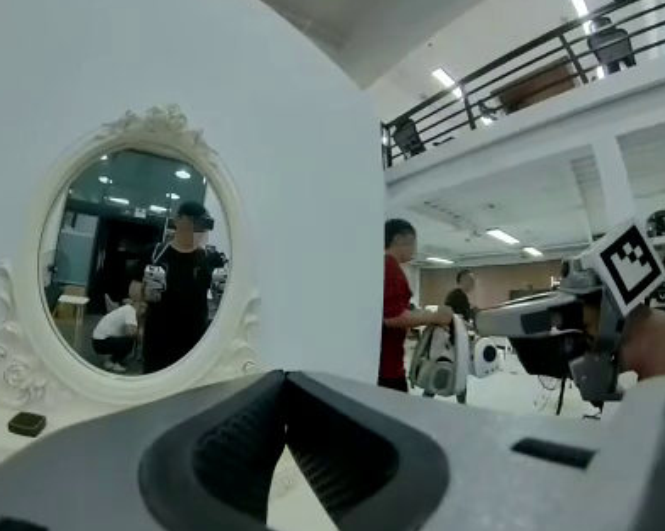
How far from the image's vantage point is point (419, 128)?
11.162 ft

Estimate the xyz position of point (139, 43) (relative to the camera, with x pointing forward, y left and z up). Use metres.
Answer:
(0.433, 0.506, 0.627)

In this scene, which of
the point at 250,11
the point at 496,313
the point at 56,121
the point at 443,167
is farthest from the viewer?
the point at 443,167

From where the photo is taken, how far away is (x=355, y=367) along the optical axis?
34.85 inches

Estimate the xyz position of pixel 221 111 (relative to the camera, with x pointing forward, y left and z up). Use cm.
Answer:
(59.1, 29.4, 43.2)

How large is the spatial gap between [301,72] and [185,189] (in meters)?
0.643

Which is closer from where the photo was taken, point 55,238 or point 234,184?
point 55,238

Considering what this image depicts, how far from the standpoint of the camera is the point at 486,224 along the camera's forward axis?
452.4 centimetres

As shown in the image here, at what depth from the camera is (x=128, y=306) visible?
1.524ft

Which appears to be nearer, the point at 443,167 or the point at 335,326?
the point at 335,326

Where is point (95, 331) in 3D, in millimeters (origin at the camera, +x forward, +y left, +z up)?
(412, 513, -160)

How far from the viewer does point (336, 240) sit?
849 mm

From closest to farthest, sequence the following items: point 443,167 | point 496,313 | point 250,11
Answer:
point 496,313, point 250,11, point 443,167

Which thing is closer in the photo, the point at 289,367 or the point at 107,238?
the point at 107,238

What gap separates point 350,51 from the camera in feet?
13.337

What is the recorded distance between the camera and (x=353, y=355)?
882 millimetres

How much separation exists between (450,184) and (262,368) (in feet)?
9.128

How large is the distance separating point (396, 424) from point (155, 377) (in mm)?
616

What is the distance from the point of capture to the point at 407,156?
3497 millimetres

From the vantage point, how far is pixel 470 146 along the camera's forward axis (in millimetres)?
2364

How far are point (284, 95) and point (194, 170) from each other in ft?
1.384

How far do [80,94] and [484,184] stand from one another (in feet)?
11.157

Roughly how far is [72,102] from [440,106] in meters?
4.021
